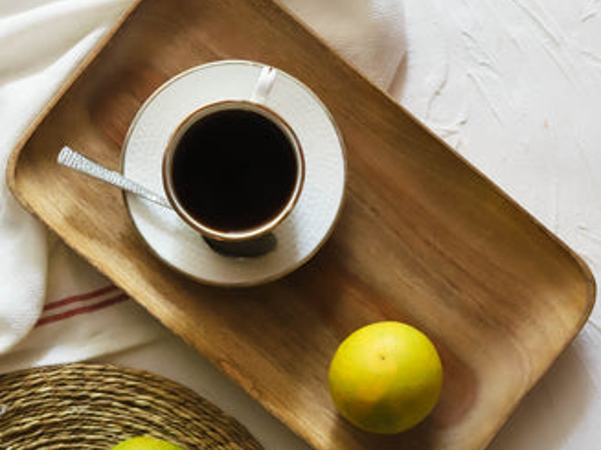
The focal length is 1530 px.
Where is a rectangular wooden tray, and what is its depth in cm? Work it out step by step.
Position in the image: (366, 261)
Endpoints: (90, 57), (515, 399)
Span in pixels = sqrt((515 - 90)**2 + (399 - 57)**2) = 546 px
Physical span ~ 34.9 cm
Depth = focal length * physical span / span in pixels = 1530 * 34.9 / 546 = 97.8 cm
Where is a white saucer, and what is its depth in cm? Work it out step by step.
Position in the image: (293, 226)
Endpoints: (140, 109), (328, 236)
Span in pixels = sqrt((328 - 140)**2 + (236 - 109)**2) = 227 px
Physical span ~ 14.1 cm
Depth = focal length * physical span / span in pixels = 1530 * 14.1 / 227 = 95.0 cm
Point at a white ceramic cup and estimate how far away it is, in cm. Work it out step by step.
Position in the image: (234, 171)
Endpoints: (226, 250), (265, 67)
Span in pixels = sqrt((265 - 226)**2 + (250 - 67)**2) = 187 px
Physical span ~ 11.3 cm
Depth = focal length * physical span / span in pixels = 1530 * 11.3 / 187 = 92.5 cm
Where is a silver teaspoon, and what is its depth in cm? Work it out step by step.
Position in the image: (107, 175)
Endpoints: (59, 153), (170, 204)
Span in pixels = sqrt((170 - 59)**2 + (204 - 153)**2) = 122 px
Physical span ~ 7.5 cm
Depth = focal length * physical span / span in pixels = 1530 * 7.5 / 122 = 94.1 cm
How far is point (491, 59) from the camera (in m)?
1.035
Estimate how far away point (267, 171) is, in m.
0.926
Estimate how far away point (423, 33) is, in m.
1.037
